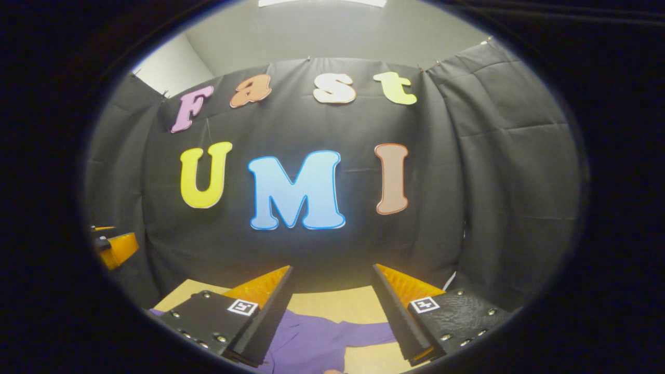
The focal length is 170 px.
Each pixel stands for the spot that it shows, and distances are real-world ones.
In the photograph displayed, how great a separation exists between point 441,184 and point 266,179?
0.772 metres

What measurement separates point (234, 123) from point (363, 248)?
85.8 cm

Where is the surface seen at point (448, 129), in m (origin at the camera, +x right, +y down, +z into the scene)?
(0.619, -0.379, 0.681)

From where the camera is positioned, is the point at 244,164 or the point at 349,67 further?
the point at 349,67

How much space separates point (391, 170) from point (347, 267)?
512 mm

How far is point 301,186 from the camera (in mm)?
616

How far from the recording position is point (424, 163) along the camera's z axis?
69.6 centimetres

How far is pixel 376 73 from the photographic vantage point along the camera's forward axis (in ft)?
2.460

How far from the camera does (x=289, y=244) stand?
2.028ft

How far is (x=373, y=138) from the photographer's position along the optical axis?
675mm

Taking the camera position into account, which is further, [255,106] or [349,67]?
[349,67]

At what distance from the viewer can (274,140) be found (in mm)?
638

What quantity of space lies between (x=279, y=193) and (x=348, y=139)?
374 mm

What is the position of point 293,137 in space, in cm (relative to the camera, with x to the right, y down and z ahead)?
(-16.6, -25.1, 64.5)

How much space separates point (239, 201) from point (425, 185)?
0.818 m

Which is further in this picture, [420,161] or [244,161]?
[420,161]

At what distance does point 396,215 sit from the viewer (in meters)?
0.675

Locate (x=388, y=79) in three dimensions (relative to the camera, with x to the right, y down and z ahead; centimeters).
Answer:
(32.9, -75.0, 74.0)

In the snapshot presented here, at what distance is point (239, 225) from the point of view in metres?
0.600

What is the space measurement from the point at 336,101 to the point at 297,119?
0.697 feet

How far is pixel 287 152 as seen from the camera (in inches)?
25.05
